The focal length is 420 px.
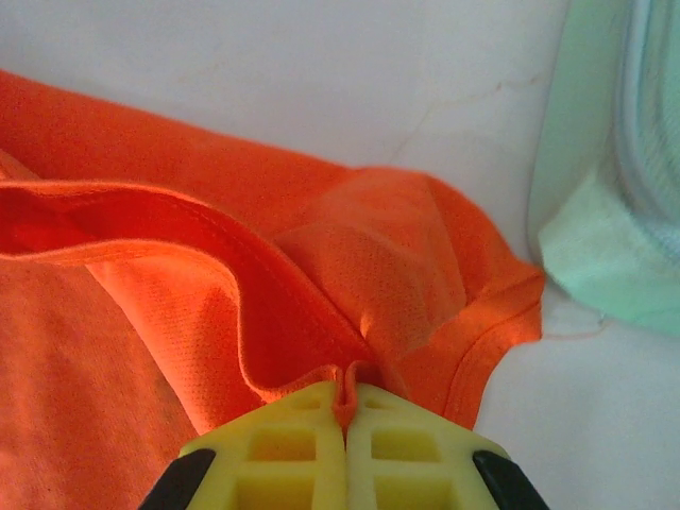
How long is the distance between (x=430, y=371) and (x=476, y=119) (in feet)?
0.418

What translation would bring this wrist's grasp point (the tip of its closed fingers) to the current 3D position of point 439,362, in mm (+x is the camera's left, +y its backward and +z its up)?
(-40, -74, -10)

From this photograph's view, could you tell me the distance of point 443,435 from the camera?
6.9 centimetres

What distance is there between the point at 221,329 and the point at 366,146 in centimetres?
12.3

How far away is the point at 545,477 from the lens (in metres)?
0.177

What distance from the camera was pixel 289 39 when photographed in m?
0.228

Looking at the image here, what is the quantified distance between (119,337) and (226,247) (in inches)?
4.22

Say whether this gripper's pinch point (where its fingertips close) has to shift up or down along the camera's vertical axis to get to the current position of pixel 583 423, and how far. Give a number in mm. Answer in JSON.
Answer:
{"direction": "down", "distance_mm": 39}

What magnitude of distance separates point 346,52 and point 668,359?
0.699 feet

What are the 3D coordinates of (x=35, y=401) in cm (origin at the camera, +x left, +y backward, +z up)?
(14.3, -19.6, -6.9)

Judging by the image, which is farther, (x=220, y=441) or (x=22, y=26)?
(x=22, y=26)

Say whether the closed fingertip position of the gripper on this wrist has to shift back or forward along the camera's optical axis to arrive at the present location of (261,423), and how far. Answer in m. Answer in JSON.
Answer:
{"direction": "back", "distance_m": 0.022}

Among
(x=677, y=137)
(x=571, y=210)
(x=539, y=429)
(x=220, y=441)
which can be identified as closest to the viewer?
(x=220, y=441)

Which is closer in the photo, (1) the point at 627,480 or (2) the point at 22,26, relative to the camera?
(1) the point at 627,480

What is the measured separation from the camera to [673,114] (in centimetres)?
11.2

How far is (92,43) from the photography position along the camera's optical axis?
239mm

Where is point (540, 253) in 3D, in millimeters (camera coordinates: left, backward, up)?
(-91, -186, 1)

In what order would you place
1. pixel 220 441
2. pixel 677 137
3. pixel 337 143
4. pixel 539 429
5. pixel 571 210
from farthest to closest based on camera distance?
pixel 337 143 → pixel 539 429 → pixel 571 210 → pixel 677 137 → pixel 220 441

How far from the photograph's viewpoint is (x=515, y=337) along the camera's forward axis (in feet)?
0.597

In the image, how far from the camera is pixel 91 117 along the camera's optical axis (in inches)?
8.65

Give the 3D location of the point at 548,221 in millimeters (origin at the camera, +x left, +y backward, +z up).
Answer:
(-89, -175, 14)

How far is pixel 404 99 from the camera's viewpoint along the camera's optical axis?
8.49 inches

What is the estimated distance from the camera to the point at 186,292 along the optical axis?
142 millimetres

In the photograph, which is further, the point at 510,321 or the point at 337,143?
the point at 337,143

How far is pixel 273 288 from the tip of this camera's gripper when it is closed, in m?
0.042

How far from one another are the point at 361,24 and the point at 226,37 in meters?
0.075
